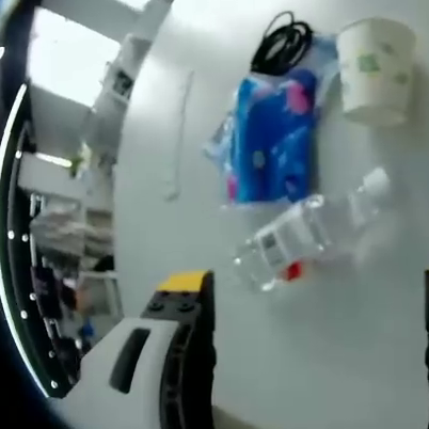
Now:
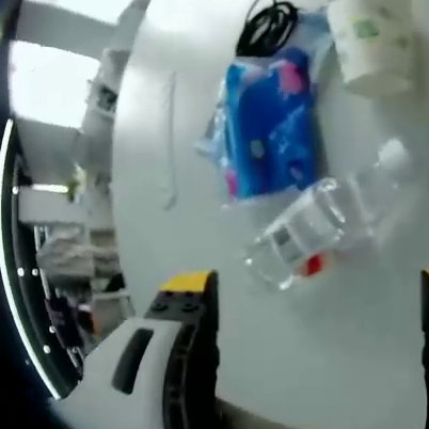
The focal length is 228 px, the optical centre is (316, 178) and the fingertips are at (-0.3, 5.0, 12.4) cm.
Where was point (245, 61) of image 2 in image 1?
[258, 77]
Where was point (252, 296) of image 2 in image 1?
[238, 295]
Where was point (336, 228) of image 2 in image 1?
[317, 241]
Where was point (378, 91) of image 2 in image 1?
[374, 121]
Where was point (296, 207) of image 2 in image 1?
[285, 217]
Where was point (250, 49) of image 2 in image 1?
[265, 65]
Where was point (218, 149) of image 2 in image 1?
[223, 154]
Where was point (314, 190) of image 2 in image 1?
[302, 204]
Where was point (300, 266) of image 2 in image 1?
[282, 270]
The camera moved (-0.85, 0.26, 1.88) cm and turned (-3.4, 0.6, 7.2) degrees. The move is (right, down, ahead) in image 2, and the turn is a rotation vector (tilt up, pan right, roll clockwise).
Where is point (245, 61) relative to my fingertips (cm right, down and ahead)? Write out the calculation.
In image 1: (258, 77)
Lens distortion: too large to triangulate
Depth ~ 18.9 cm
Right of the camera ~ -6.7 cm
Down from the camera ~ -11.2 cm
Offset = (right, down, depth) - fingertips = (-6.7, -11.2, 18.9) - (-0.3, 5.0, 12.4) = (-6.4, -16.2, 6.5) cm
Would closing now pinch that exact spot? no
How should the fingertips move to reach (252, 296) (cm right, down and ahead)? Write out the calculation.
In image 1: (238, 295)
Lens distortion: too large to triangulate
Depth ~ 23.9 cm
Right of the camera ~ -7.7 cm
Down from the camera ~ 14.1 cm
Offset = (right, down, depth) - fingertips = (-7.7, 14.1, 23.9) - (-0.3, 5.0, 12.4) = (-7.4, 9.1, 11.5) cm
Would closing now pinch that exact spot? no
